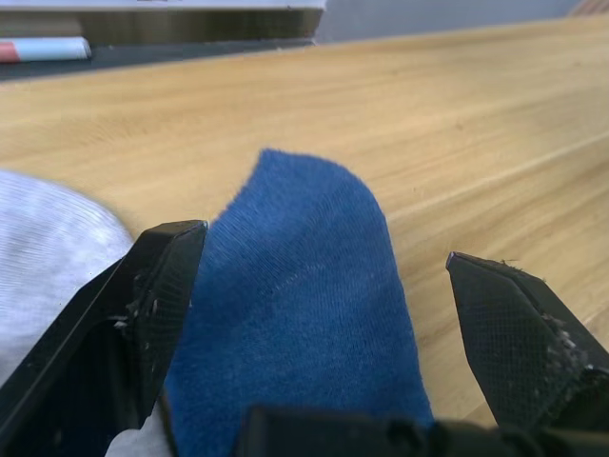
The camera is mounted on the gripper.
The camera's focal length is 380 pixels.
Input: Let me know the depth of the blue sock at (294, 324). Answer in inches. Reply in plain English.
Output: Looking through the camera, the blue sock at (294, 324) is about 5.1 in away.
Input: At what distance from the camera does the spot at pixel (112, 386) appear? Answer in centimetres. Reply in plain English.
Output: The spot at pixel (112, 386) has a depth from the camera of 6.6 cm.
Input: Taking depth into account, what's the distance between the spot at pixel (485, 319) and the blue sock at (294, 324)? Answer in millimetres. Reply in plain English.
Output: Measured point to point, the spot at pixel (485, 319) and the blue sock at (294, 324) are 63 mm apart.
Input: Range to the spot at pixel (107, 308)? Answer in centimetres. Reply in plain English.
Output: The distance from the camera to the spot at pixel (107, 308) is 6.3 cm.
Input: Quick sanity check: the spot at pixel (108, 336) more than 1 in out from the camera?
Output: yes
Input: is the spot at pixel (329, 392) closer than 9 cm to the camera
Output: no
